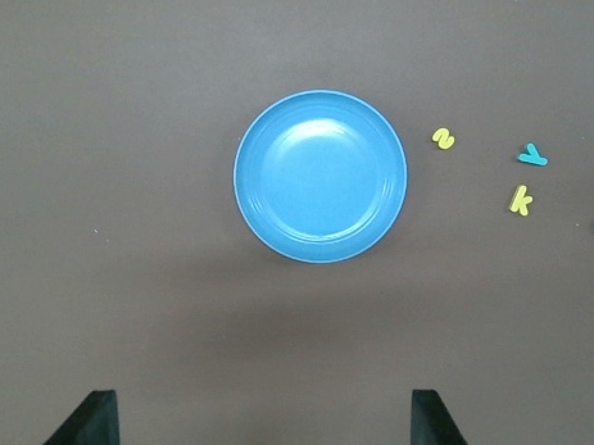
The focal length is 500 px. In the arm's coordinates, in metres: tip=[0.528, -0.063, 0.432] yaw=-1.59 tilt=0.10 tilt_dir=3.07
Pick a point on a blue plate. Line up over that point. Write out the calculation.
Blue plate: pixel (321, 169)
Where the gripper would land: (290, 199)
Offset right in the image ≈ 0.036 m
Offset up in the image ≈ 0.034 m
Image right, in the arm's axes = (cos(yaw), sin(yaw)) = (cos(-1.59), sin(-1.59)) = (-0.019, -1.000)
Image up, in the arm's axes = (-sin(yaw), cos(yaw)) = (1.000, -0.019)
Move = offset right · image right + offset up · image up = 0.036 · (-0.019, -1.000) + 0.034 · (1.000, -0.019) = (0.033, -0.037) m
New position = tip + move = (0.528, -0.063) + (0.033, -0.037) = (0.561, -0.100) m
Length of the move = √(0.033² + (-0.037)²) = 0.050 m
Lined up already (within 0.02 m)? 0.050 ≥ 0.02, so no
